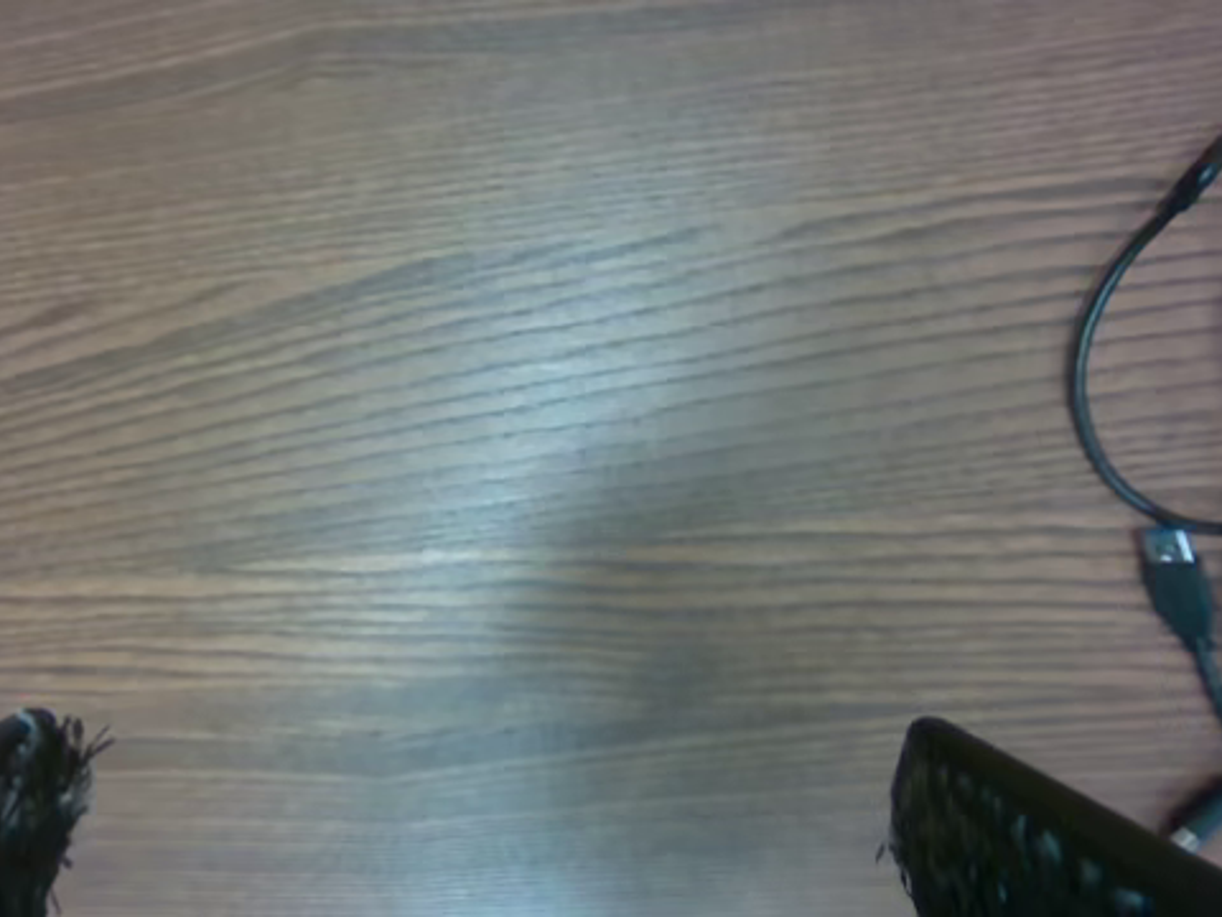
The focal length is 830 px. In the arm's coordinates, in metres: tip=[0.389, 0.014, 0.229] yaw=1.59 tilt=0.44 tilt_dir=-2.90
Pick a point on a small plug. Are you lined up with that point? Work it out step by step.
Small plug: pixel (1174, 574)
Where the gripper would land: (560, 540)
Offset right in the picture ≈ 0.223 m
Offset up in the picture ≈ -0.007 m
Picture right, in the arm's axes = (cos(yaw), sin(yaw)) = (cos(1.59), sin(1.59)) = (-0.019, 1.000)
Picture up, in the arm's axes = (-sin(yaw), cos(yaw)) = (-1.000, -0.019)
Move = offset right * picture right + offset up * picture up = 0.223 * (-0.019, 1.000) + (-0.007) * (-1.000, -0.019) = (0.003, 0.223) m
Goal = tip + move = (0.389, 0.014) + (0.003, 0.223) = (0.392, 0.237) m
Distance to move = sqrt(0.003^2 + 0.223^2) = 0.223 m
Lined up (within 0.02 m)? 0.223 >= 0.02, so no
